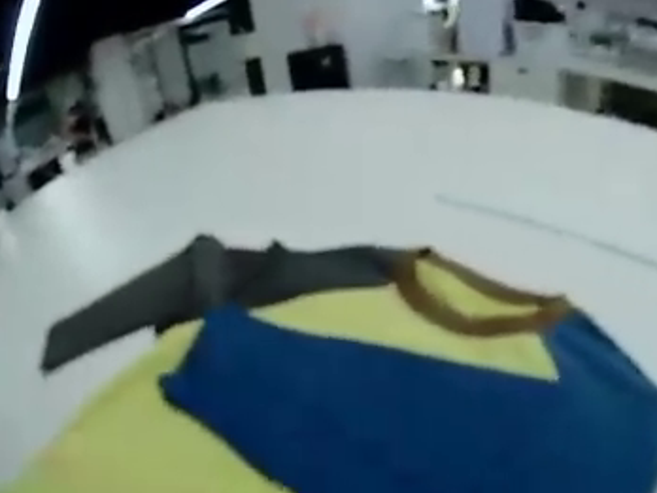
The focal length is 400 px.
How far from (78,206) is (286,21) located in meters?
2.20

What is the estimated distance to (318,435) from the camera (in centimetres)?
19.7

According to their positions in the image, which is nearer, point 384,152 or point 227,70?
point 384,152

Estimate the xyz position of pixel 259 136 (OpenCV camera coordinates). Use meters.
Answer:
(-0.154, -0.245, 0.847)

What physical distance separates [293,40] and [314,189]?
2378 millimetres

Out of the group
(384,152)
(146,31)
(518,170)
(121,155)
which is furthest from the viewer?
(146,31)

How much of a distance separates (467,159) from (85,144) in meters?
5.75

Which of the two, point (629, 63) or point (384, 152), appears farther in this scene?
point (629, 63)

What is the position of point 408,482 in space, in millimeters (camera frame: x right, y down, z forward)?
(37, 113, 163)

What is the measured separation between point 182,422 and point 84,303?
255 millimetres

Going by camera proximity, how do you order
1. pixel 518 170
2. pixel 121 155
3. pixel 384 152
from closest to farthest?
1. pixel 518 170
2. pixel 384 152
3. pixel 121 155

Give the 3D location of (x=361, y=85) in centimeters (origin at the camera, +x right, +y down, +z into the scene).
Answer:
(18.7, -105.5, 243.5)

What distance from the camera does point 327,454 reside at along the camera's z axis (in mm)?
187

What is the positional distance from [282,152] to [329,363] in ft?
1.72

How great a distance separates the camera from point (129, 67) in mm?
4863

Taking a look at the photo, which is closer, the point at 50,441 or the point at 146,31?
the point at 50,441

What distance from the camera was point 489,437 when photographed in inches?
6.89

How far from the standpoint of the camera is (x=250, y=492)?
0.18 metres

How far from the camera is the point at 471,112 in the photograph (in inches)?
30.32

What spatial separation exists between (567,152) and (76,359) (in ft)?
2.24

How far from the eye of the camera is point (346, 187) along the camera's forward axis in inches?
19.47

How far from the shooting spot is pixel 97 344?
31.9 centimetres

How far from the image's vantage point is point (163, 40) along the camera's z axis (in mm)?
4983
